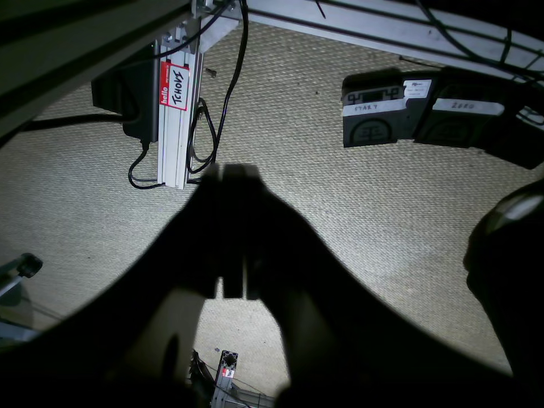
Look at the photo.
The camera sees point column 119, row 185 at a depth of 728 mm.
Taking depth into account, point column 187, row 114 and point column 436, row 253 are 639 mm apart.
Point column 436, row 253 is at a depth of 767 mm.
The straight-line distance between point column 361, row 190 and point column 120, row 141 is 527 mm.
